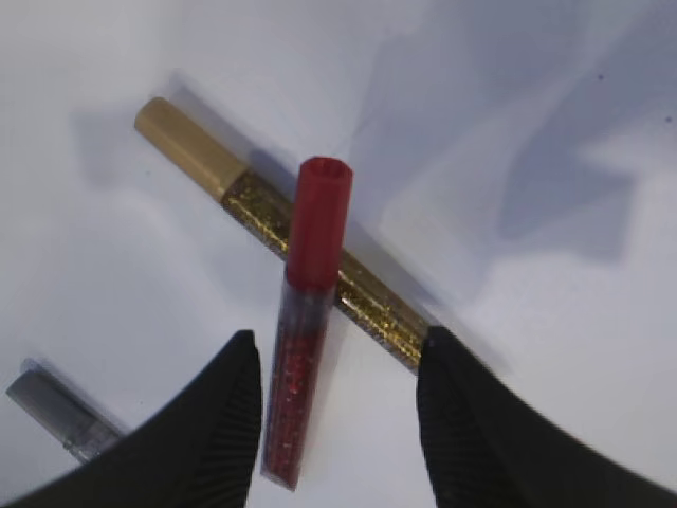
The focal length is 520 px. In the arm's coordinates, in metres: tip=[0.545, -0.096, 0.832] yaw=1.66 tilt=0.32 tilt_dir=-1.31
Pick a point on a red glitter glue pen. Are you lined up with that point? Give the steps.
Red glitter glue pen: at (304, 316)
Where the gripper would land: (366, 277)
Gap right in the picture: about -0.014 m
Gap up in the picture: about -0.007 m
Picture right, in the arm's axes = (cos(yaw), sin(yaw)) = (cos(1.66), sin(1.66)) = (-0.089, 0.996)
Picture up, in the arm's axes = (-sin(yaw), cos(yaw)) = (-0.996, -0.089)
Move = gap right * picture right + gap up * picture up = -0.014 * (-0.089, 0.996) + (-0.007) * (-0.996, -0.089) = (0.008, -0.013) m
New position = tip + move = (0.545, -0.096) + (0.008, -0.013) = (0.553, -0.109) m
Distance to move = sqrt(0.008^2 + (-0.013)^2) = 0.015 m
Lined up (within 0.02 m)? 0.015 < 0.02, so yes
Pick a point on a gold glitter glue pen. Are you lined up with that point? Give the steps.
Gold glitter glue pen: at (276, 216)
Where the gripper would land: (366, 277)
Gap right in the picture: about -0.026 m
Gap up in the picture: about 0.015 m
Picture right, in the arm's axes = (cos(yaw), sin(yaw)) = (cos(1.66), sin(1.66)) = (-0.089, 0.996)
Picture up, in the arm's axes = (-sin(yaw), cos(yaw)) = (-0.996, -0.089)
Move = gap right * picture right + gap up * picture up = -0.026 * (-0.089, 0.996) + 0.015 * (-0.996, -0.089) = (-0.013, -0.027) m
New position = tip + move = (0.545, -0.096) + (-0.013, -0.027) = (0.532, -0.123) m
Distance to move = sqrt((-0.013)^2 + (-0.027)^2) = 0.030 m
Lined up (within 0.02 m)? 0.030 >= 0.02, so no
